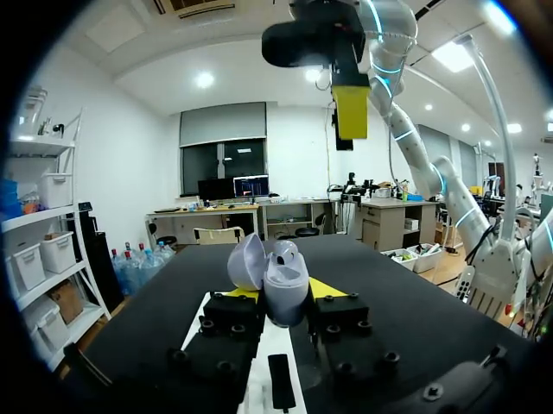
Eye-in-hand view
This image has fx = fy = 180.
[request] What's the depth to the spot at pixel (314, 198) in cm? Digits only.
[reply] 260
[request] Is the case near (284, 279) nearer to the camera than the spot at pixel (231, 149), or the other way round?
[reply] case near (284, 279)
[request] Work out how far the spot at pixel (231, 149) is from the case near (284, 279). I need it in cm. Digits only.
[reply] 316
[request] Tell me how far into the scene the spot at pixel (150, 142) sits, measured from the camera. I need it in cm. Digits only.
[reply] 213
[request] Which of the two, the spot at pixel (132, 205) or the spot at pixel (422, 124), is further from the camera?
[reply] spot at pixel (422, 124)
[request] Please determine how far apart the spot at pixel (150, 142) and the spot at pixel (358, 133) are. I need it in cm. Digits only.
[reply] 312
